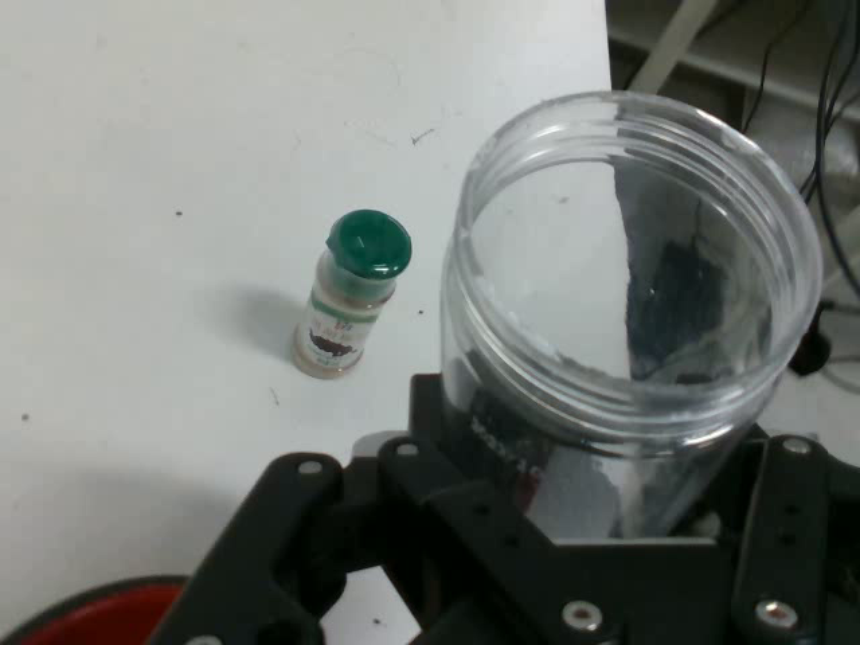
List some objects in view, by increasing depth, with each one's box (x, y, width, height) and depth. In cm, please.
1. red bowl: [0, 576, 185, 69]; 29.8 cm
2. spice bottle with green cap: [293, 210, 118, 168]; 34.8 cm

